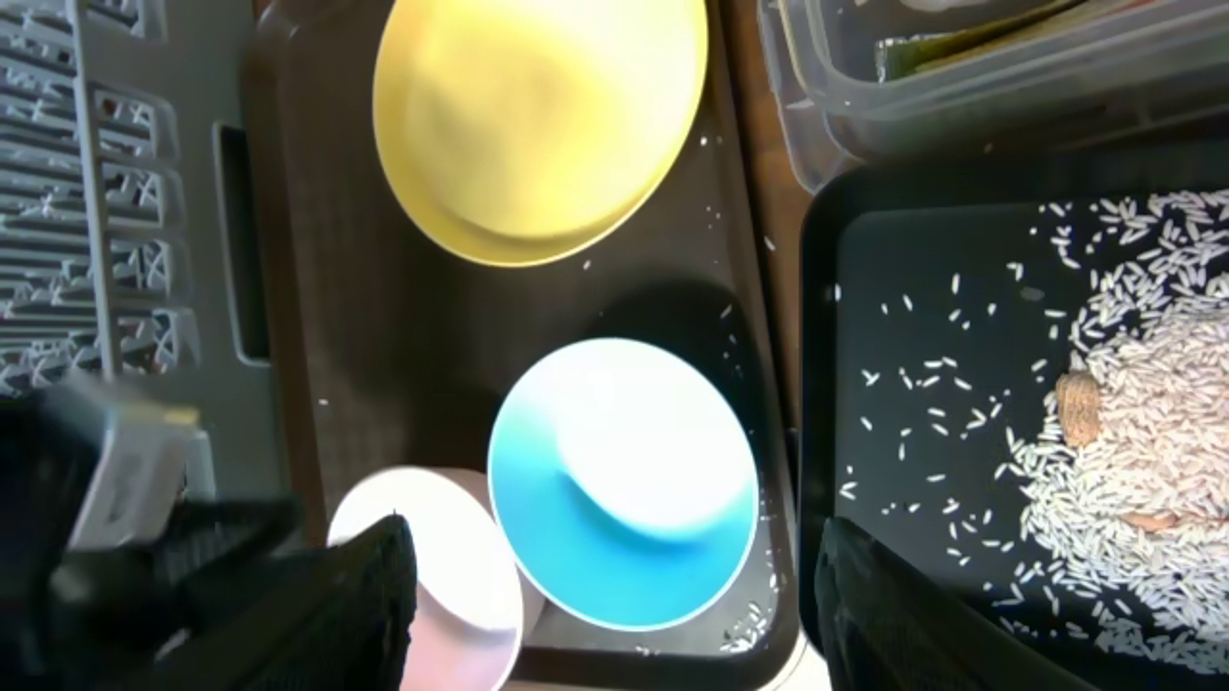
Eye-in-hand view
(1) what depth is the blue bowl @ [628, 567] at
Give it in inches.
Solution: I'd estimate 11.3 in.
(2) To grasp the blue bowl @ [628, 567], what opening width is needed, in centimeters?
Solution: That'd be about 11.5 cm.
